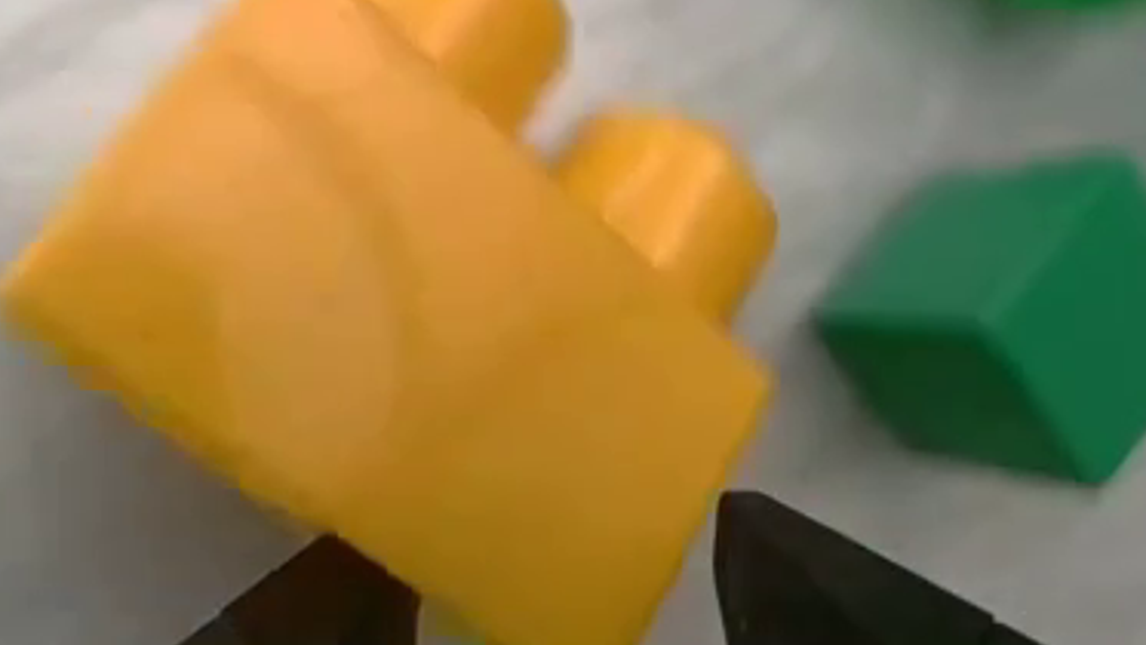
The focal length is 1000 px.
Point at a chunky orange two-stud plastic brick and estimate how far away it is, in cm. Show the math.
Location: (480, 370)
Opposite edges: (177, 67), (732, 453)
Span in the image = sqrt((732 - 177)**2 + (453 - 67)**2) = 676 px
Physical span ~ 6.3 cm
Distance = focal length * physical span / span in the image = 1000 * 6.3 / 676 = 9.3 cm
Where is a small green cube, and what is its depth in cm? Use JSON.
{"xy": [1021, 320], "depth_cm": 11.2}
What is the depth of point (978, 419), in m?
0.125
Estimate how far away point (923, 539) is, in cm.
15.9
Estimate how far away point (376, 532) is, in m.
0.087
